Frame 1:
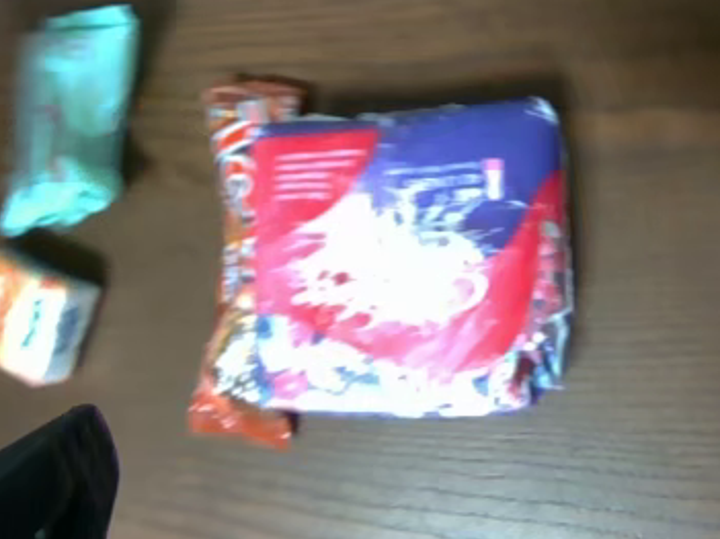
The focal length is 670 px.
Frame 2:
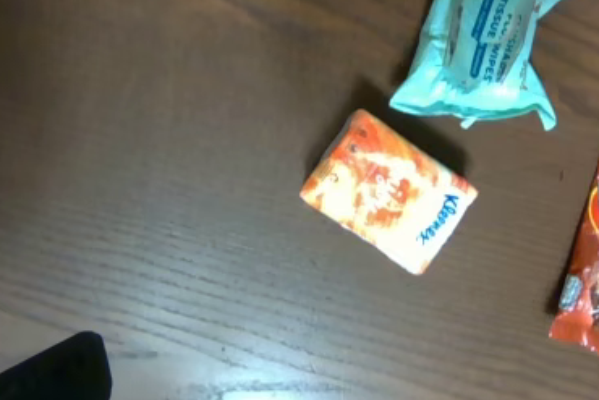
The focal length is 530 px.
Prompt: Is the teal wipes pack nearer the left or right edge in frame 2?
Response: right

